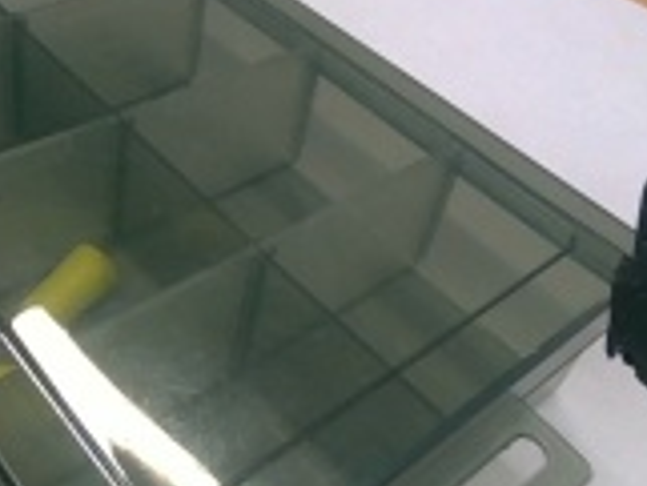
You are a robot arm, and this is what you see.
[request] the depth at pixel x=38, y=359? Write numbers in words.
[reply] one hundred forty millimetres
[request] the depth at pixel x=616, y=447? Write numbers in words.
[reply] two hundred ten millimetres
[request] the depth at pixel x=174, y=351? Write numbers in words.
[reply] one hundred fifty-two millimetres
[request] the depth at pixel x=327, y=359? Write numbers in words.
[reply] one hundred fifty-seven millimetres
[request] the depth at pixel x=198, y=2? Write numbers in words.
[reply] two hundred fifty-three millimetres
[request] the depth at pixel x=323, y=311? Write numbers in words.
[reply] one hundred sixty-six millimetres
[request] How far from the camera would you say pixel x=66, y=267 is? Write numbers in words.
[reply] one hundred ninety-six millimetres
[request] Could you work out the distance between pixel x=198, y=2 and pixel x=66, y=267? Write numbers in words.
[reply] ninety-nine millimetres
